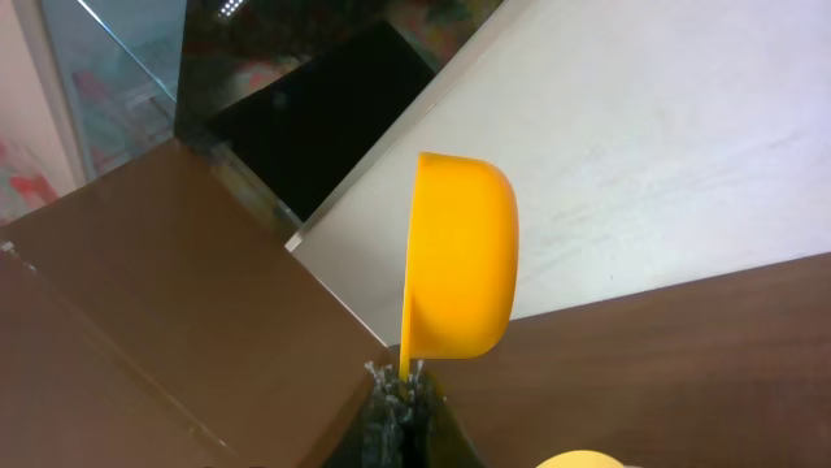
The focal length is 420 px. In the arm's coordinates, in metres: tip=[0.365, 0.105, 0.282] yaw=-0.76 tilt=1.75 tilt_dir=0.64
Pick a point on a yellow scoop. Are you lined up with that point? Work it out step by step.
Yellow scoop: pixel (462, 246)
Spot straight below the gripper: below the image
Offset right in the image ≈ 0.029 m
Offset up in the image ≈ 0.015 m
Image right, in the arm's axes = (cos(yaw), sin(yaw)) = (cos(-0.76), sin(-0.76)) = (0.725, -0.689)
Image up, in the arm's axes = (-sin(yaw), cos(yaw)) = (0.689, 0.725)
Move = offset right * image right + offset up * image up = 0.029 * (0.725, -0.689) + 0.015 * (0.689, 0.725) = (0.031, -0.009) m
New position = tip + move = (0.365, 0.105) + (0.031, -0.009) = (0.396, 0.096) m
Distance to move = sqrt(0.031^2 + (-0.009)^2) = 0.032 m
Lined up (within 0.02 m)? 0.032 >= 0.02, so no
